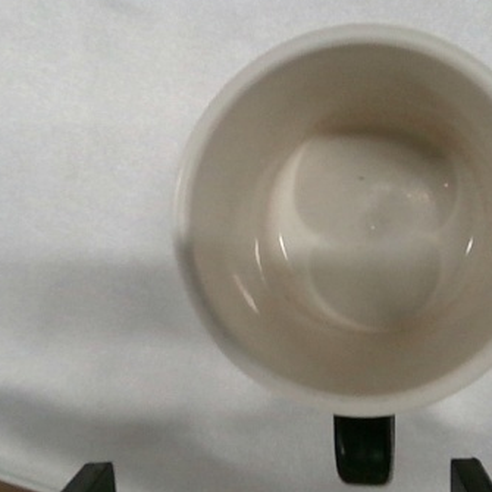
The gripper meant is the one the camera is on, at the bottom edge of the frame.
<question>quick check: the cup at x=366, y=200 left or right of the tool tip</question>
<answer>Right.</answer>
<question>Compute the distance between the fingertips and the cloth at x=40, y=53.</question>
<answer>0.20 meters.</answer>
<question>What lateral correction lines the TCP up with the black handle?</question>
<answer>0.02 meters to the right.</answer>
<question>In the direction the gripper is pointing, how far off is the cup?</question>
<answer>0.07 meters.</answer>
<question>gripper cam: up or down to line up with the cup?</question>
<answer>Up.</answer>
